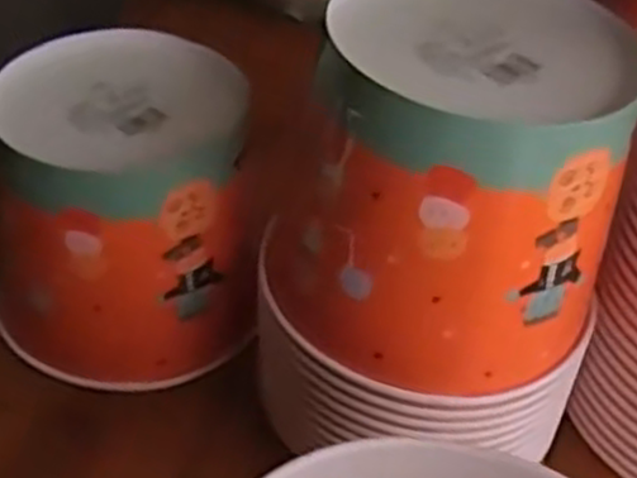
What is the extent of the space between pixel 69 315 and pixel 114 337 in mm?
26

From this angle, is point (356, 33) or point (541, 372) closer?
point (356, 33)

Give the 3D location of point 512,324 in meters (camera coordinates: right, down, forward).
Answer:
(0.079, 0.035, 0.381)

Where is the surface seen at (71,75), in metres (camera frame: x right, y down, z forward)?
(-0.129, -0.086, 0.473)

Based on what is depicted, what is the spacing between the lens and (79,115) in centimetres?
45.8

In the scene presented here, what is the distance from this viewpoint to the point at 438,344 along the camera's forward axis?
0.38 m

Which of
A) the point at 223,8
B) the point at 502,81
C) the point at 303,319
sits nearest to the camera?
the point at 502,81

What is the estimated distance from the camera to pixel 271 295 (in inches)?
17.05

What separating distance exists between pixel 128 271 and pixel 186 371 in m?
0.07

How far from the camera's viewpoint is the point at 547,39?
38.9 centimetres

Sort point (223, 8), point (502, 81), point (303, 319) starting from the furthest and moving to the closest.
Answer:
point (223, 8) > point (303, 319) > point (502, 81)

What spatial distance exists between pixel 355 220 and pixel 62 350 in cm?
20.3

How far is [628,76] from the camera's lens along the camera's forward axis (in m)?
0.37

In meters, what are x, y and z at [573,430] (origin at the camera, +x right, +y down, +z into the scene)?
(0.133, 0.100, 0.488)

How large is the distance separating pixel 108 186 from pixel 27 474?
144 mm

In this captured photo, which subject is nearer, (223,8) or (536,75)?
(536,75)

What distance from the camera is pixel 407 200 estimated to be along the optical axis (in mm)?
351

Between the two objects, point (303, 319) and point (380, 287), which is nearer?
point (380, 287)

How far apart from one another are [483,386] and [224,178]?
0.16m

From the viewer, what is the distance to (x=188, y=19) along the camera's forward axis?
0.82 m

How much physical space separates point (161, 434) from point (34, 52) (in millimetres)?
205

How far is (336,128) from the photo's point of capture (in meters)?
0.36

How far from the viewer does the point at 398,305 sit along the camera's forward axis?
0.38 meters
